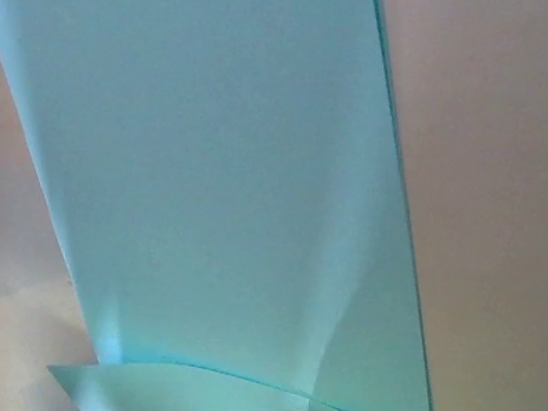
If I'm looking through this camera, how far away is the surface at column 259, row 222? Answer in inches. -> 3.4
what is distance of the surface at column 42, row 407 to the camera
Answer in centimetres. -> 20.2
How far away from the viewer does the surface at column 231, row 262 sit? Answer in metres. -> 0.093
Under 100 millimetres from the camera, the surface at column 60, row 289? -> No
